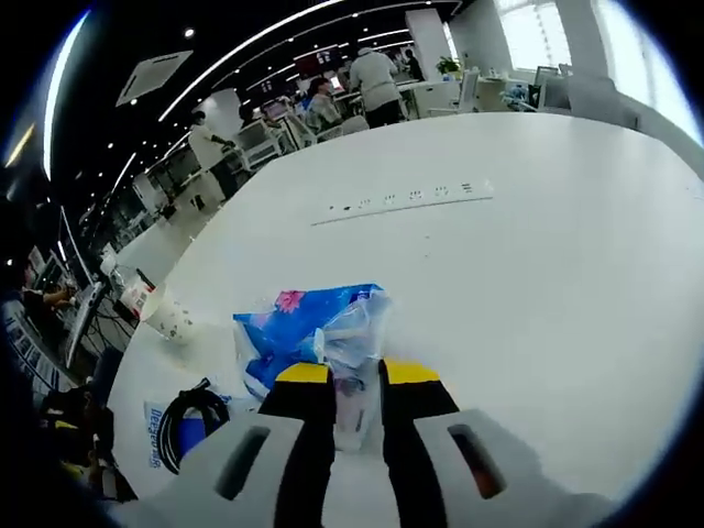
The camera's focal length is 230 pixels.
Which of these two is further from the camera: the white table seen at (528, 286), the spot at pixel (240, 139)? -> The spot at pixel (240, 139)
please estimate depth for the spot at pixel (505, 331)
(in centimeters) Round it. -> Approx. 16 cm
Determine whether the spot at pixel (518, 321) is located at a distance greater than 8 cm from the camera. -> Yes
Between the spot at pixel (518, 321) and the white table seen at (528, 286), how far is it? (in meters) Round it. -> Approx. 0.04 m
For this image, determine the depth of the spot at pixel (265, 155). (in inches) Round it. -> Approx. 95 in
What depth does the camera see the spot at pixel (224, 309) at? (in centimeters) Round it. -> Approx. 29 cm
